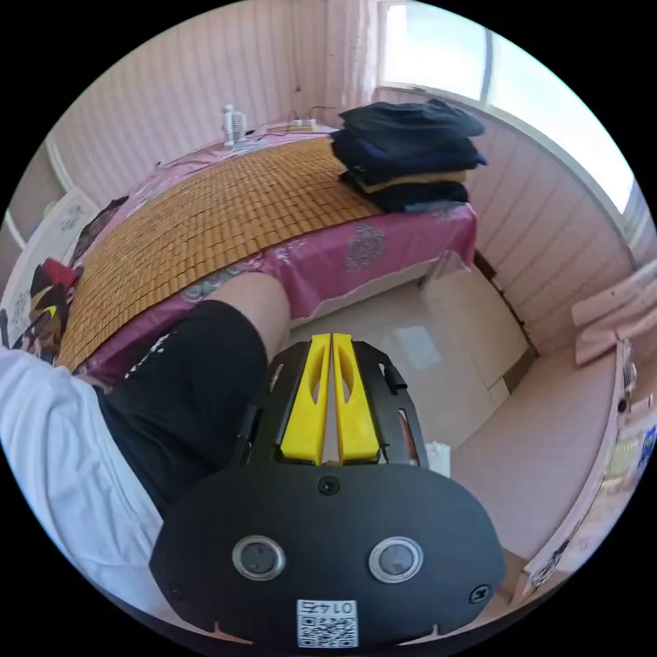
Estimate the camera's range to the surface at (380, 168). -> ~35 centimetres
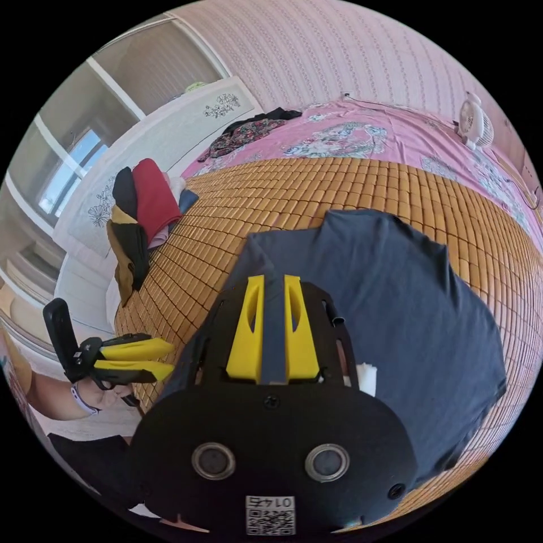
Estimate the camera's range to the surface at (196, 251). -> ~33 centimetres
